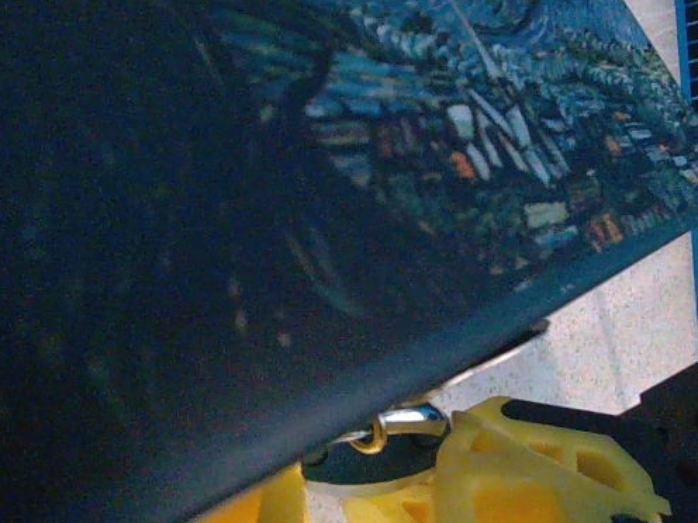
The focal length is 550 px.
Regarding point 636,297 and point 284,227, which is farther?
point 636,297

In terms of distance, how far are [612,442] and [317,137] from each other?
11.7cm

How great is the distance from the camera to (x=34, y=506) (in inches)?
1.37

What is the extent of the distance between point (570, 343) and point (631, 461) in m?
0.207

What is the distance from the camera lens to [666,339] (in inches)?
17.67

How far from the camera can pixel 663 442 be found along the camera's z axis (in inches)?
5.69

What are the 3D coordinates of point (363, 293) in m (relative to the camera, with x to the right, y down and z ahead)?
(0.001, 0.003, 0.048)

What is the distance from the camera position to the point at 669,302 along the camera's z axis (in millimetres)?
454

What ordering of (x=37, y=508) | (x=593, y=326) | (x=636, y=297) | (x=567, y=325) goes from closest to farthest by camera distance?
1. (x=37, y=508)
2. (x=567, y=325)
3. (x=593, y=326)
4. (x=636, y=297)

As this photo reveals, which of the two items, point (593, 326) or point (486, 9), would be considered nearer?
point (486, 9)

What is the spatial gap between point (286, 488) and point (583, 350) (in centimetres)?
30.7

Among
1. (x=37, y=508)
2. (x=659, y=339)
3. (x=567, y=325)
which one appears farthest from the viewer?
(x=659, y=339)

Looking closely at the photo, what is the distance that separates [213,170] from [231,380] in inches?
0.64

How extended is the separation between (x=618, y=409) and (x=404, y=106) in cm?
38.4

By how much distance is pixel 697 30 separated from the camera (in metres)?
0.529

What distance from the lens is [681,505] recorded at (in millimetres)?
122

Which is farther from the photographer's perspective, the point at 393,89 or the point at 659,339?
the point at 659,339

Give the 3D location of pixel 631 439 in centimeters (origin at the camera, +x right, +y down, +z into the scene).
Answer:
(6.9, 4.3, 13.1)

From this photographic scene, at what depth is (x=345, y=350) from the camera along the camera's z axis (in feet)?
0.150

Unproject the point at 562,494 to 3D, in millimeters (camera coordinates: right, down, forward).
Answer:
(26, 29, 67)

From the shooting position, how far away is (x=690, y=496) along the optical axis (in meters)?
0.125

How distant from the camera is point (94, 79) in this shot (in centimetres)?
4.1

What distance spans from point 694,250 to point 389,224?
0.583 metres
